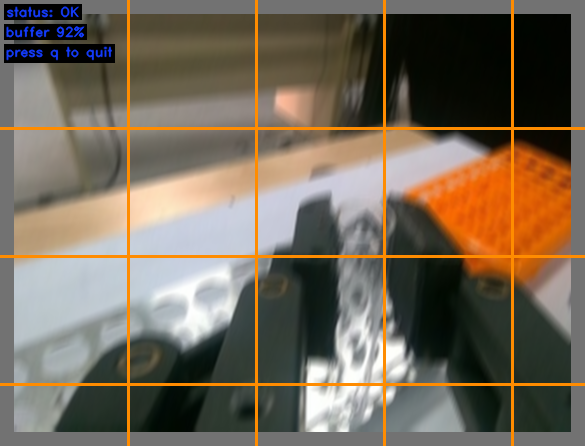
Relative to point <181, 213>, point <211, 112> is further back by 1838 millimetres.
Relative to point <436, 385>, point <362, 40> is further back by 1420 millimetres.
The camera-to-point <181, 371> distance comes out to 63 millimetres.
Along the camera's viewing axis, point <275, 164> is 515 millimetres out.
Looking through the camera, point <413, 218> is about 96 millimetres away.
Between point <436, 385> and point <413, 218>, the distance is 206 millimetres.
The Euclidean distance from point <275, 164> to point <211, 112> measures 1883 millimetres.
